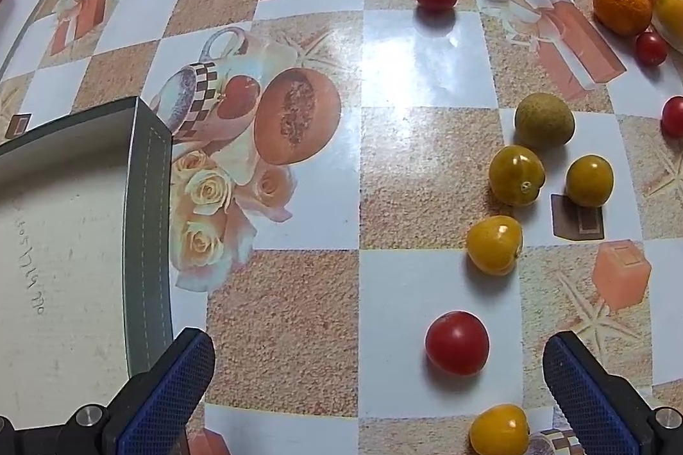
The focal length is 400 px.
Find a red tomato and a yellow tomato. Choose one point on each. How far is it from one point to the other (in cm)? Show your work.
Red tomato: at (456, 341), depth ≈ 12.8 cm
Yellow tomato: at (497, 430), depth ≈ 11.8 cm
Offset across the image ≈ 3.5 cm
Depth offset = 12.8 − 11.8 = 1.0 cm
Total distance = √(offset across the image² + depth offset²) = √(3.5² + 1.0²) = 3.6 cm
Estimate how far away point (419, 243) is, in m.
0.16
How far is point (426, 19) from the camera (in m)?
0.19
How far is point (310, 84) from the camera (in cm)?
18.3
